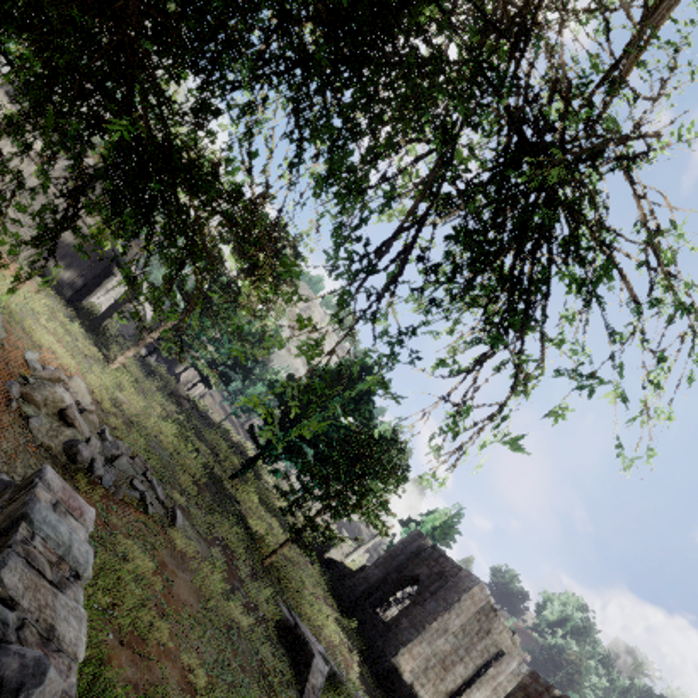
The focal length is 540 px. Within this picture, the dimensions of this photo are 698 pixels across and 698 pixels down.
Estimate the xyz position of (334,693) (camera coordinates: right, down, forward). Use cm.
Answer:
(-46, 1126, 1636)

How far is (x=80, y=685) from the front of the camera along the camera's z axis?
20.0 feet

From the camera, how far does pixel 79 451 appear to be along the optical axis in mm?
11486

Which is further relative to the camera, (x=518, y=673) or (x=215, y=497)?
(x=518, y=673)

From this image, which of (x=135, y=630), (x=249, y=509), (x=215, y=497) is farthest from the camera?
(x=249, y=509)

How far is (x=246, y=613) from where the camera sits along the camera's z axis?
1342 cm

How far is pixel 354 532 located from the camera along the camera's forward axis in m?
66.4

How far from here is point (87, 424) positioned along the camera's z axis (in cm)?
1276

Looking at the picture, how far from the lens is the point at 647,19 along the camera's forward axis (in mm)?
1571

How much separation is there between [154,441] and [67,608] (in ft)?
54.1

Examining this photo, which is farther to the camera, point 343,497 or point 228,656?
point 343,497

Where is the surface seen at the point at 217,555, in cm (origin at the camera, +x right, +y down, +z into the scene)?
(-388, 612, 1498)

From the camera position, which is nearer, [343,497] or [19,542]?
[19,542]

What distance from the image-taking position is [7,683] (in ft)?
7.17

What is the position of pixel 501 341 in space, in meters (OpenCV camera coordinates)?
(0.55, -0.01, 2.09)

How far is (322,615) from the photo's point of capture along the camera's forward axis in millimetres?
21607

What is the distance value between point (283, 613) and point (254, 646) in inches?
109

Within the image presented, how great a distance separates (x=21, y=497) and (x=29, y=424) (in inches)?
276

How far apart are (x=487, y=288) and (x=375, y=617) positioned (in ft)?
94.5

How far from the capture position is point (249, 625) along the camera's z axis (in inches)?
545

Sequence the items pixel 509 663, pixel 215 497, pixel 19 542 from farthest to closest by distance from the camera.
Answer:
1. pixel 509 663
2. pixel 215 497
3. pixel 19 542

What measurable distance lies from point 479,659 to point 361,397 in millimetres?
15188

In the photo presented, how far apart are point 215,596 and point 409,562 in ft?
63.8
